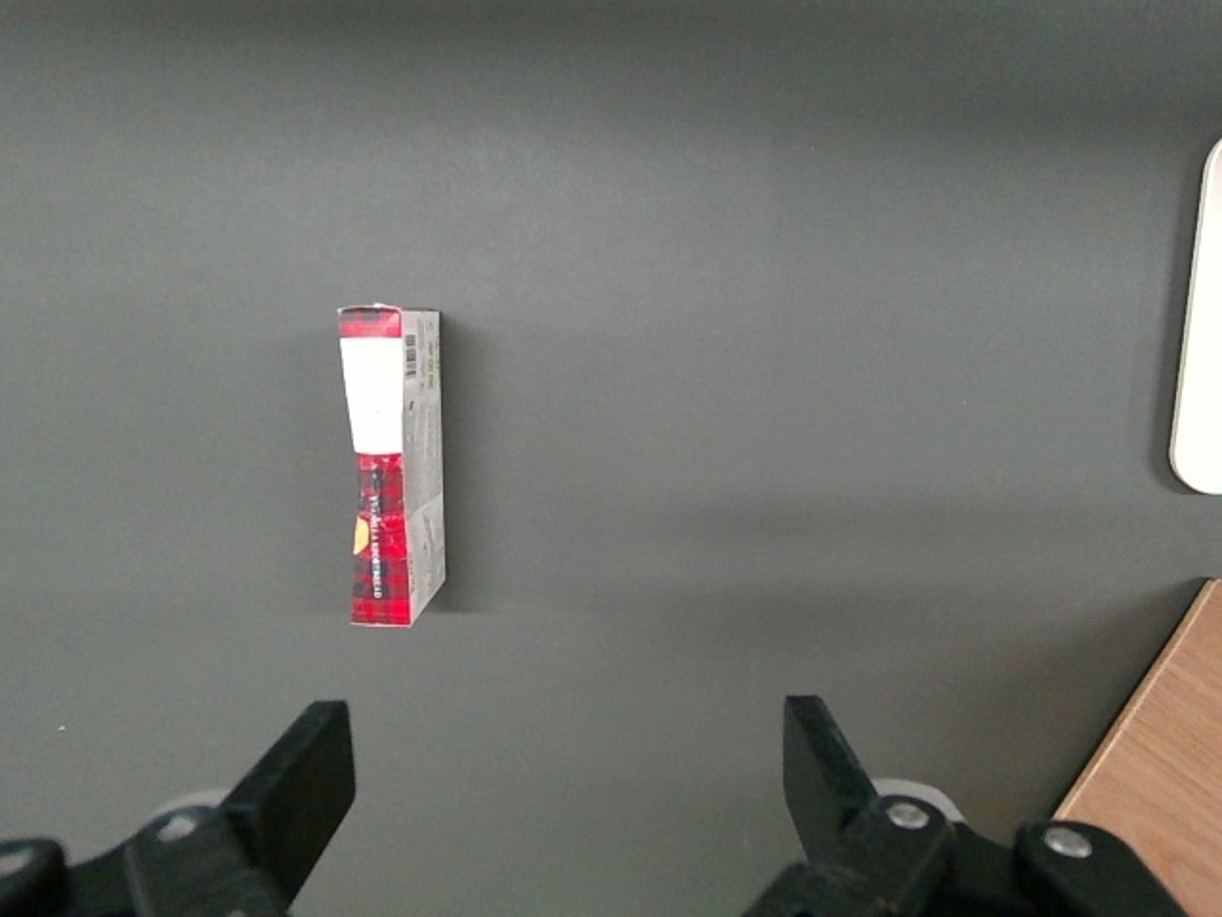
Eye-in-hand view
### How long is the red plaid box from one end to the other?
about 20.2 centimetres

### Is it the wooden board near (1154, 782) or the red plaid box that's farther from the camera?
the wooden board

